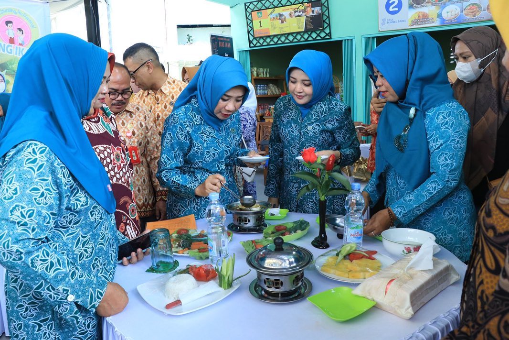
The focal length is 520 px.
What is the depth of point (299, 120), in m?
2.455
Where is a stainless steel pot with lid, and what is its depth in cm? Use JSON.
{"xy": [280, 270], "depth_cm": 140.4}
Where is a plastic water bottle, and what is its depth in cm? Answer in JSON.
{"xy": [216, 229], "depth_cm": 162.1}
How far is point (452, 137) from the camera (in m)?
1.842
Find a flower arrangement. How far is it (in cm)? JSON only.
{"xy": [321, 186], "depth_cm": 173.9}
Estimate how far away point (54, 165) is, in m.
1.351
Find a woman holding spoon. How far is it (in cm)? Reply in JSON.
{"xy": [204, 138], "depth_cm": 221.9}
